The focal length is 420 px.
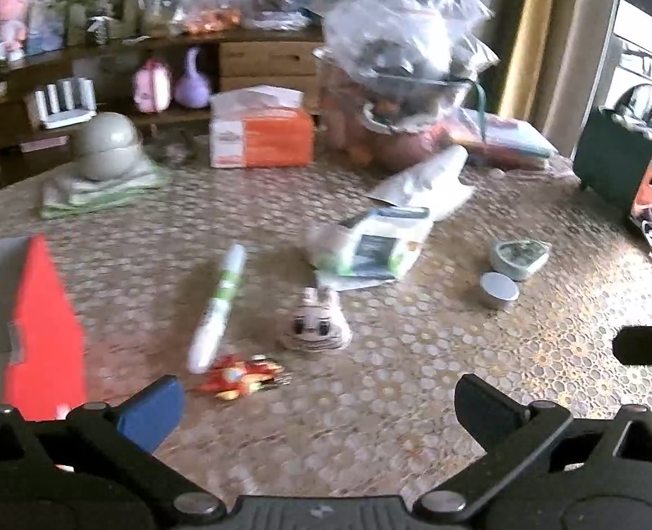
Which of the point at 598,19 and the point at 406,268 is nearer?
the point at 406,268

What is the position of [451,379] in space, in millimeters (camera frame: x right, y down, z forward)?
(97, 88, 308)

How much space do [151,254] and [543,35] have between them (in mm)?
1706

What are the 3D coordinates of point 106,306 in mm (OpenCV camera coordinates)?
(-194, 36, 336)

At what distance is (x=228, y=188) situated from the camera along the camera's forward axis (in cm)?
50.3

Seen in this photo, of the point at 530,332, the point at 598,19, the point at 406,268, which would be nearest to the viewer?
the point at 530,332

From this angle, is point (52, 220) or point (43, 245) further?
point (52, 220)

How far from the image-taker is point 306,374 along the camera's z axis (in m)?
0.304

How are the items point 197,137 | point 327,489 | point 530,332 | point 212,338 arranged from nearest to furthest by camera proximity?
point 327,489
point 212,338
point 530,332
point 197,137

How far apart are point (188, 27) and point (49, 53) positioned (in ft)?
2.209

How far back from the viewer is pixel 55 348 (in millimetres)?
228

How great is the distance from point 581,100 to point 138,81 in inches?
70.06

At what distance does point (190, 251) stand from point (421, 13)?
15.03 inches

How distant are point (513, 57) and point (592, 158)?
112.7cm

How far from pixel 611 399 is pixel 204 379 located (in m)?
0.341

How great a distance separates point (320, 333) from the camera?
30.7 cm

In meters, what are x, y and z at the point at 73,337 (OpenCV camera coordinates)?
(-0.190, 0.054, 0.275)

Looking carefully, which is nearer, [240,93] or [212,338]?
[212,338]

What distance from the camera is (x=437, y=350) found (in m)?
0.331

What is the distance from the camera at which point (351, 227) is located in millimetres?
344

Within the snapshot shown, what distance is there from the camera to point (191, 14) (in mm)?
1399

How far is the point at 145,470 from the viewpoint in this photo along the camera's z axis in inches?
2.66

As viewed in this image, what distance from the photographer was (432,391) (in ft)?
0.980
